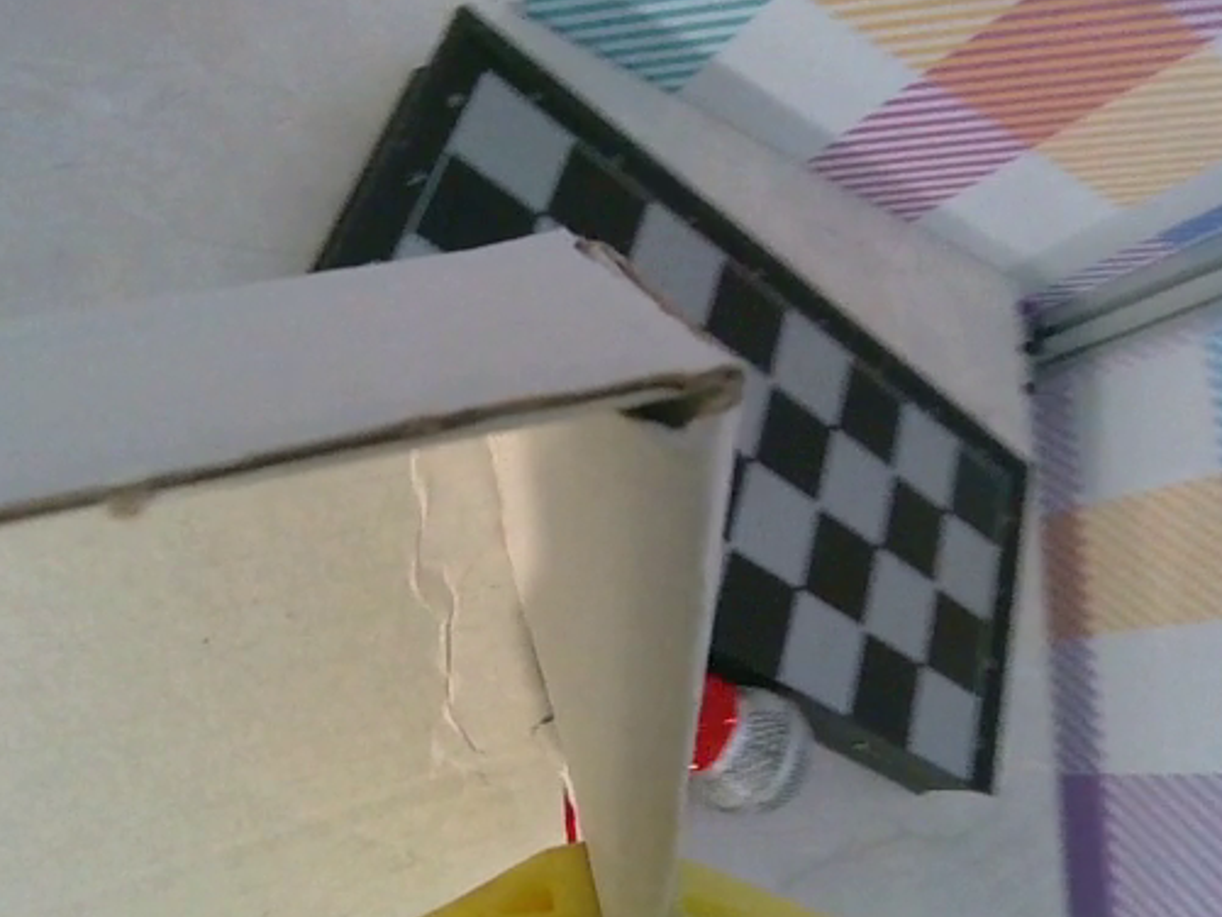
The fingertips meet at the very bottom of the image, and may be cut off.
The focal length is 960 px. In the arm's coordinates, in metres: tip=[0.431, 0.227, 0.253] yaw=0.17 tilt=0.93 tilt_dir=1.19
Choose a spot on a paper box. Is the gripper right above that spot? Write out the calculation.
Paper box: pixel (242, 596)
Going straight down, the gripper lands at: (160, 866)
Gap right in the picture ≈ 0.014 m
Gap up in the picture ≈ 0.079 m
Picture right, in the arm's axes = (cos(yaw), sin(yaw)) = (cos(0.17), sin(0.17)) = (0.986, 0.169)
Picture up, in the arm's axes = (-sin(yaw), cos(yaw)) = (-0.169, 0.986)
Move = gap right * picture right + gap up * picture up = 0.014 * (0.986, 0.169) + 0.079 * (-0.169, 0.986) = (0.000, 0.080) m
New position = tip + move = (0.431, 0.227) + (0.000, 0.080) = (0.431, 0.307) m
Distance to move = sqrt(0.000^2 + 0.080^2) = 0.080 m
Lined up (within 0.02 m)? 0.080 >= 0.02, so no
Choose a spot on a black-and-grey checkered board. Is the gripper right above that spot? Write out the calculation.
Black-and-grey checkered board: pixel (876, 503)
Going straight down, the gripper lands at: (160, 866)
Gap right in the picture ≈ 0.275 m
Gap up in the picture ≈ 0.151 m
Picture right, in the arm's axes = (cos(yaw), sin(yaw)) = (cos(0.17), sin(0.17)) = (0.986, 0.169)
Picture up, in the arm's axes = (-sin(yaw), cos(yaw)) = (-0.169, 0.986)
Move = gap right * picture right + gap up * picture up = 0.275 * (0.986, 0.169) + 0.151 * (-0.169, 0.986) = (0.246, 0.195) m
New position = tip + move = (0.431, 0.227) + (0.246, 0.195) = (0.677, 0.422) m
Distance to move = sqrt(0.246^2 + 0.195^2) = 0.314 m
Lined up (within 0.02 m)? 0.314 >= 0.02, so no
